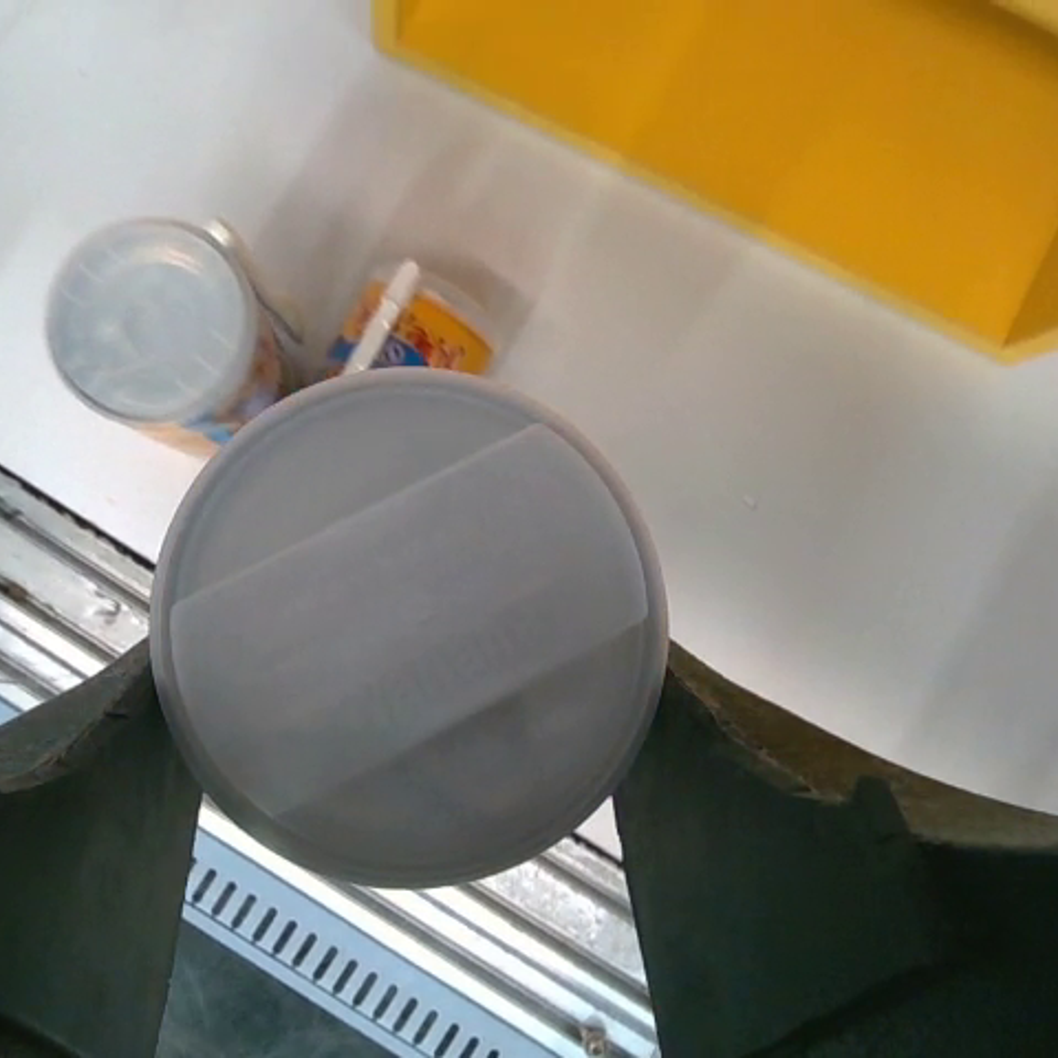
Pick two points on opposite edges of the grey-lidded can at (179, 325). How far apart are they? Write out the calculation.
Real span ≈ 6.6 cm
Edge pixels: (76, 392), (252, 278)
Apparent span = sqrt((252 - 76)^2 + (392 - 278)^2) = 210 px
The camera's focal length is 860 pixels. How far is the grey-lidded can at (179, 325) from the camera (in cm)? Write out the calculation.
Distance from the camera = focal length * real span / apparent span = 860 * 6.6 / 210 = 27.0 cm
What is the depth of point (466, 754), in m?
0.110
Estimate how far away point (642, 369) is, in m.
0.415
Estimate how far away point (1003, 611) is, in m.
0.412
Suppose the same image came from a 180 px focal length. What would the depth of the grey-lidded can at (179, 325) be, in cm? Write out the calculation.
Distance from the camera = focal length * real span / apparent span = 180 * 6.6 / 210 = 5.7 cm
